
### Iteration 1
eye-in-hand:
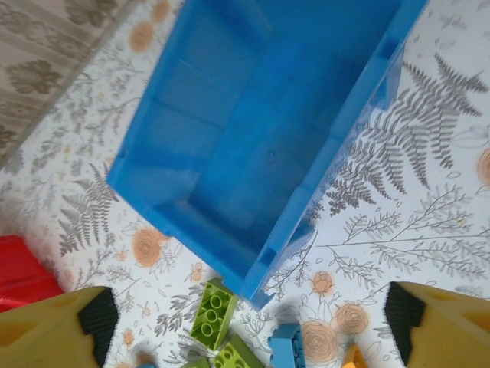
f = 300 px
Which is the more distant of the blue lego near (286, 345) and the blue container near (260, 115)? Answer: blue container
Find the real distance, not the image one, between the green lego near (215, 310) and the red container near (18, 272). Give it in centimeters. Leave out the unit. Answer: 30.3
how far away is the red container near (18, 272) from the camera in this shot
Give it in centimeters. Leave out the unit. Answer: 40.9

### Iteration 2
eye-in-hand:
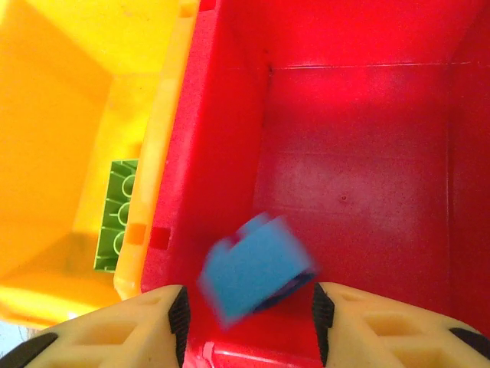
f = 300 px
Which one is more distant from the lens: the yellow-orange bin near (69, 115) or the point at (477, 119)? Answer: yellow-orange bin near (69, 115)
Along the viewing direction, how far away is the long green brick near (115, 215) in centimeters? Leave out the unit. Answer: 16.9
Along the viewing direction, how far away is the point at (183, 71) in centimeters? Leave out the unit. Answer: 11.0
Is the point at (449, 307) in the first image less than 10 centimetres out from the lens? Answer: Yep.
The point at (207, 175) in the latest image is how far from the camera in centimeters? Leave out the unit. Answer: 11.3
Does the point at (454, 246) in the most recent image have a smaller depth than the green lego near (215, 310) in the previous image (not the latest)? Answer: Yep.
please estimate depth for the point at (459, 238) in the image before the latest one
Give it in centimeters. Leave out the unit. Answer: 23.6
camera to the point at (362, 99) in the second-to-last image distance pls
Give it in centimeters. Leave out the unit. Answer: 16.4
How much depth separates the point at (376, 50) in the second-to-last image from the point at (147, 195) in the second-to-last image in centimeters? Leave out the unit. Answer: 12.0
